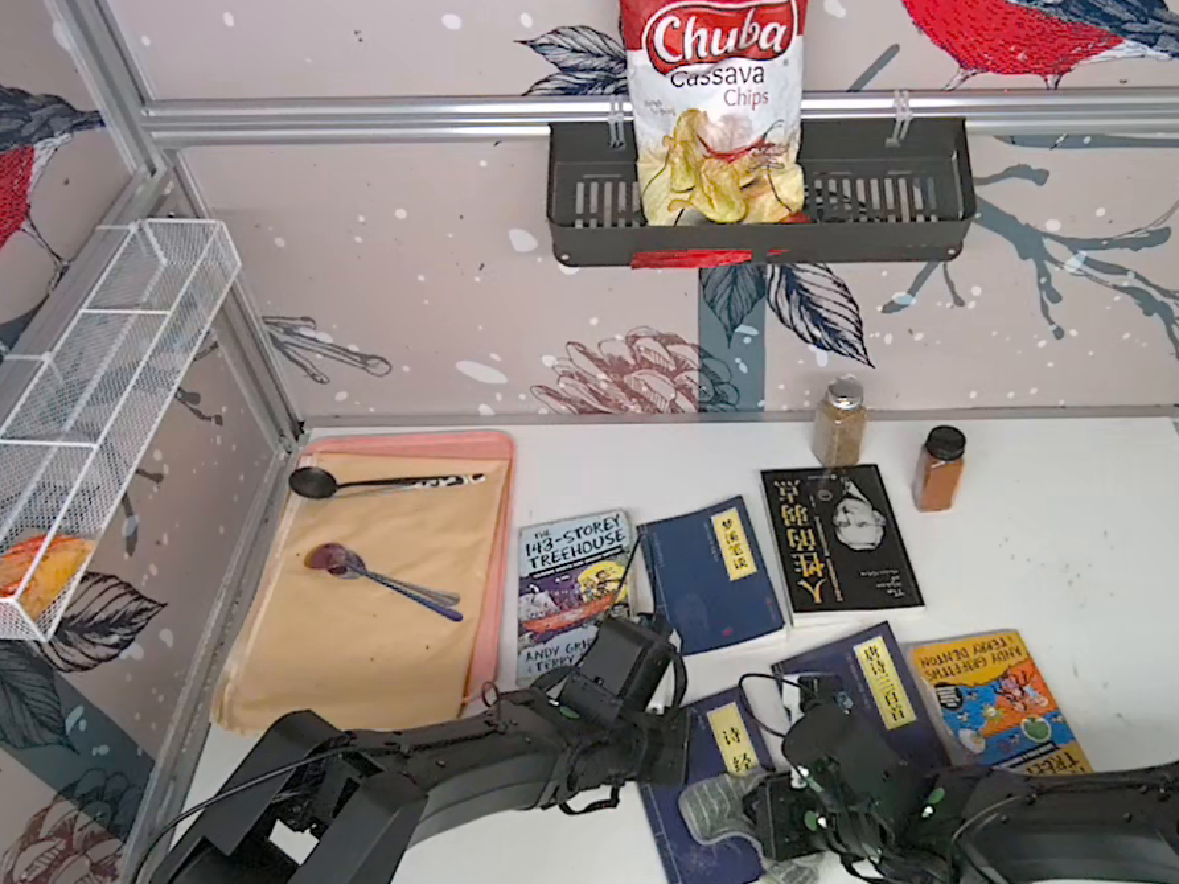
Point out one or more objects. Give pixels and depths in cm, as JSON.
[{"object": "black Chinese paperback book", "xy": [841, 546], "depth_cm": 108.7}, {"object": "black spoon", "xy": [312, 481], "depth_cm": 114.2}, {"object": "purple spoon", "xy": [333, 558], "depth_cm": 108.2}, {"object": "orange packet in shelf", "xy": [37, 571], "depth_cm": 65.4}, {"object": "red cassava chips bag", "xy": [714, 44], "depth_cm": 83.0}, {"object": "glass jar orange spice", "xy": [939, 468], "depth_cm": 108.1}]
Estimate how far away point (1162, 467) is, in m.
1.202
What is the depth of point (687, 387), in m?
1.258
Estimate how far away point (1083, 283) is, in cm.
116.7
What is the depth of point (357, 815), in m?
0.472
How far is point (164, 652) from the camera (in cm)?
102.4
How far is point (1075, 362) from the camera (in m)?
1.234
